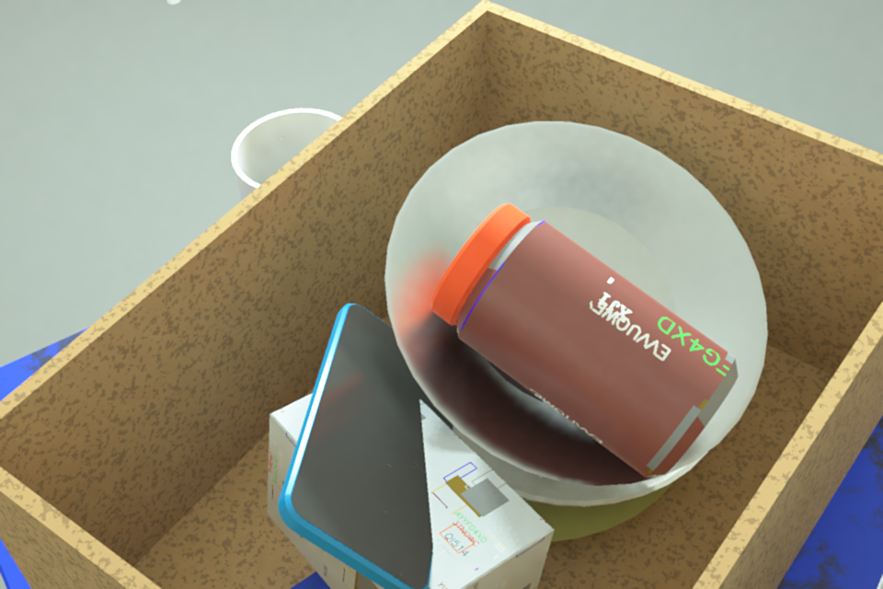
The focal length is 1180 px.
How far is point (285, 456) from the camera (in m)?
0.562
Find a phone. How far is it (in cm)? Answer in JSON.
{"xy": [364, 458], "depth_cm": 51.9}
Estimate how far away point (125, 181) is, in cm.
197.6
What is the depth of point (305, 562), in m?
0.653
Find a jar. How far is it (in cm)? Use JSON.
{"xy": [584, 340], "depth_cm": 52.4}
